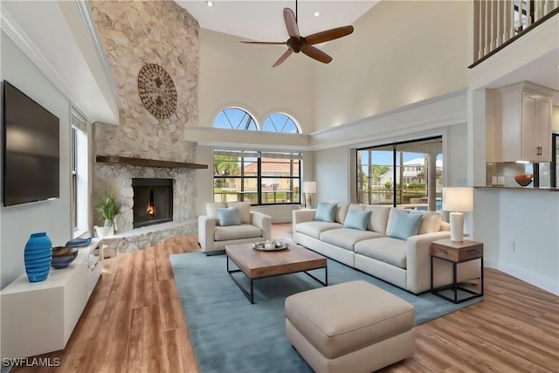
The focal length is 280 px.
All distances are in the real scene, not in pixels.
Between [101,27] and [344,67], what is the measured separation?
217 inches

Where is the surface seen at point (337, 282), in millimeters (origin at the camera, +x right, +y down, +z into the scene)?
(732, 1210, 3488)

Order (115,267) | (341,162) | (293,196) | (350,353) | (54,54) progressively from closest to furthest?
(350,353)
(54,54)
(115,267)
(341,162)
(293,196)

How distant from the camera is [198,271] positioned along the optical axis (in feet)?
13.2

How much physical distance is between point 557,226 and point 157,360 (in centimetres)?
439

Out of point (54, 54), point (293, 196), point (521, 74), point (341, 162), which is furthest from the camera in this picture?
point (293, 196)

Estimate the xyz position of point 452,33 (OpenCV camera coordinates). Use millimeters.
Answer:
(2917, -2585, 4684)

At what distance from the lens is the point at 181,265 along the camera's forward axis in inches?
168

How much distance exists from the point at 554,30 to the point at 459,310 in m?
2.97

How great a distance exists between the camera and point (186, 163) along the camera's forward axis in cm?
660

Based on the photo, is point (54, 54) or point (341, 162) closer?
point (54, 54)

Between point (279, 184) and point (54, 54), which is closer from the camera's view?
point (54, 54)

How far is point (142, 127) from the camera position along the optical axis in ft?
19.3

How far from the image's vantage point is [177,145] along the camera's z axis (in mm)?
6703

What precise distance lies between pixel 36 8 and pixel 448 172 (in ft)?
18.7

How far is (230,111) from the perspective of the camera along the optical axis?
25.9 feet

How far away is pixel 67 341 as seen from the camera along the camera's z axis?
226 cm

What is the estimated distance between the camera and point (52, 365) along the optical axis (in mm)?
1991

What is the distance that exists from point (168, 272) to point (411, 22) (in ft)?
20.8

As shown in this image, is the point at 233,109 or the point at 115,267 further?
the point at 233,109

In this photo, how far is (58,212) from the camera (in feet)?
11.5

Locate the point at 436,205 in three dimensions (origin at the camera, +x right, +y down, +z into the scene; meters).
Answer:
(3.20, 0.39, 5.65)

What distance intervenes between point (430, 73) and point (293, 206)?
5.31 metres
